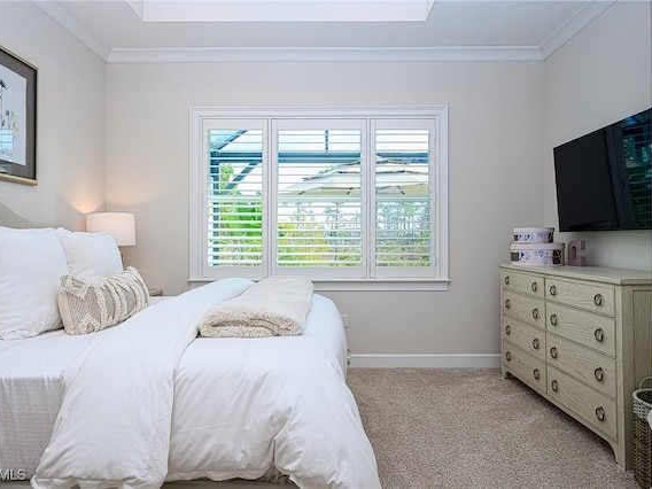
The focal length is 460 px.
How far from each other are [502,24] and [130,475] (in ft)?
11.8

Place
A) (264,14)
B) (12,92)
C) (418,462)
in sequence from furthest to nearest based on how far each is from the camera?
(264,14)
(12,92)
(418,462)

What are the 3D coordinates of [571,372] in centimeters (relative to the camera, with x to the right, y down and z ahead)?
(138, 72, 262)

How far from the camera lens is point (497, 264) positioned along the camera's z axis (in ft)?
12.7

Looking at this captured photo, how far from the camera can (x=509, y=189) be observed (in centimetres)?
386

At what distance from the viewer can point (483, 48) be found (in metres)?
3.79

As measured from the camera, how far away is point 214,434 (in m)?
1.43

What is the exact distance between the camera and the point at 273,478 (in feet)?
4.88

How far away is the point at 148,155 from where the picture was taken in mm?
3831

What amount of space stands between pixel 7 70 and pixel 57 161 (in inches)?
27.4

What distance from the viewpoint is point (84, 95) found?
11.5 feet

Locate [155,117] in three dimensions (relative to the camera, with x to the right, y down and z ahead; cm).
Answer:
(-143, -106, 382)

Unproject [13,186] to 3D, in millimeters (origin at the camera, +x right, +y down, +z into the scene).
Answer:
(-1871, -347, 2704)

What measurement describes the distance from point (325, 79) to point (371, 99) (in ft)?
1.36

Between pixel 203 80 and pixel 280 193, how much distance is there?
1142mm

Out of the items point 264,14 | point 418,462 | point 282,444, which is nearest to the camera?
point 282,444

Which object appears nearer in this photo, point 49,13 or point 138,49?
point 49,13

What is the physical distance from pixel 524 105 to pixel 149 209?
10.6 ft

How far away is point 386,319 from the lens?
12.6 ft

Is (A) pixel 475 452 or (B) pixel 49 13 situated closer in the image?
(A) pixel 475 452

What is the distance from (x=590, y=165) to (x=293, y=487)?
261cm

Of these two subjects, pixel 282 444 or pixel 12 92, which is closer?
pixel 282 444

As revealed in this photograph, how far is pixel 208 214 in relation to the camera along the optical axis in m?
3.83
